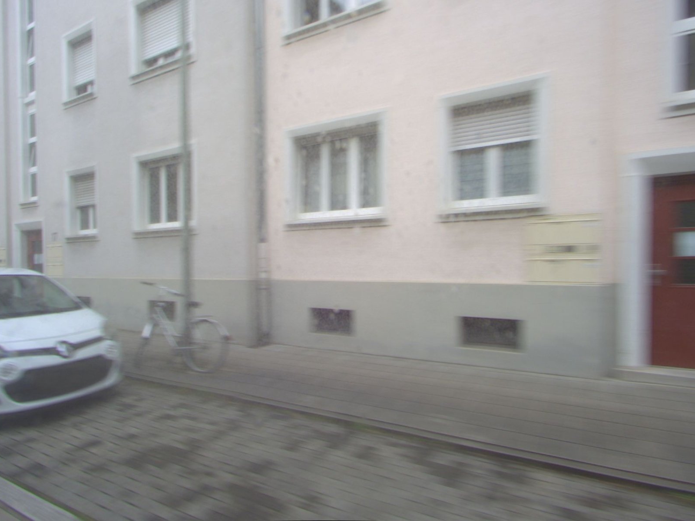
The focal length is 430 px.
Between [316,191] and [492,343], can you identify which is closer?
[492,343]

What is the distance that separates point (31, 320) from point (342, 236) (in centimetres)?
421

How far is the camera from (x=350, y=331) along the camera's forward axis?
6836 mm

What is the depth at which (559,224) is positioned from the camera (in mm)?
5351

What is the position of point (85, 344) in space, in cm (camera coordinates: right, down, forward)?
(-279, 86, 437)

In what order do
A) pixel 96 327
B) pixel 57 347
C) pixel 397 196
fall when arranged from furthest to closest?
pixel 397 196
pixel 96 327
pixel 57 347

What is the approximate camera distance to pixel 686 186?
5037 mm

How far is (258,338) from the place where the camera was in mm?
7313

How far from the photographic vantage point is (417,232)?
620cm

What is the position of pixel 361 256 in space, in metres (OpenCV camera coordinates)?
(0.20, -0.06, 6.62)

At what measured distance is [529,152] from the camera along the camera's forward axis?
5.73 metres

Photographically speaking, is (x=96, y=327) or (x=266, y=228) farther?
(x=266, y=228)

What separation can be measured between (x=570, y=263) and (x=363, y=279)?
276 centimetres

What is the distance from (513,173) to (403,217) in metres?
1.55

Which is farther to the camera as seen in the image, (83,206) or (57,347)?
(83,206)

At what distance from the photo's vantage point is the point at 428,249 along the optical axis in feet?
20.1

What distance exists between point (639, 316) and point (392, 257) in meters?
3.03

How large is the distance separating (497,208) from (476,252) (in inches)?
24.1

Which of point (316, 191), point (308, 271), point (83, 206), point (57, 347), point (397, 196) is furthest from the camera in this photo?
point (83, 206)

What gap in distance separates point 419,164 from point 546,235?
1904 mm

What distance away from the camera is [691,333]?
5004 millimetres

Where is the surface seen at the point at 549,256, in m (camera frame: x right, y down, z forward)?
(2.47, -0.05, 5.40)

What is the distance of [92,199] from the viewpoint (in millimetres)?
9733
